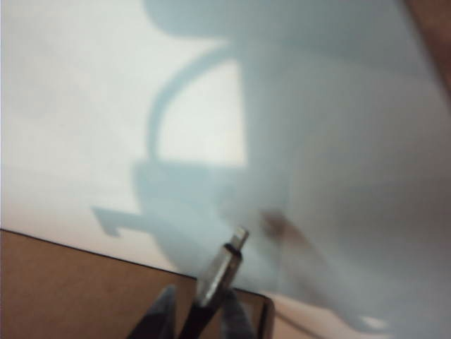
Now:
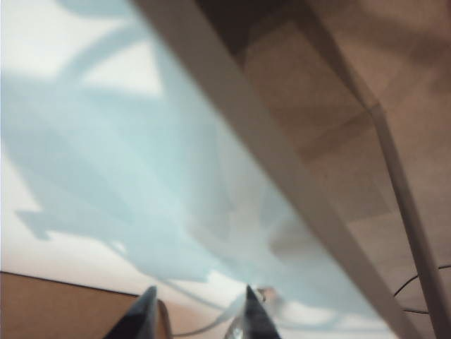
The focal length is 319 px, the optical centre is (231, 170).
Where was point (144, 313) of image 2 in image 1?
on the gripper
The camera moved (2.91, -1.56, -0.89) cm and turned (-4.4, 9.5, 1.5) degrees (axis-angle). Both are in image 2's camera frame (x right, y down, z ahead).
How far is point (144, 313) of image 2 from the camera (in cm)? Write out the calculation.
Match in image 1: it moves with the camera, so can't triangulate
Depth ~ 8.2 cm
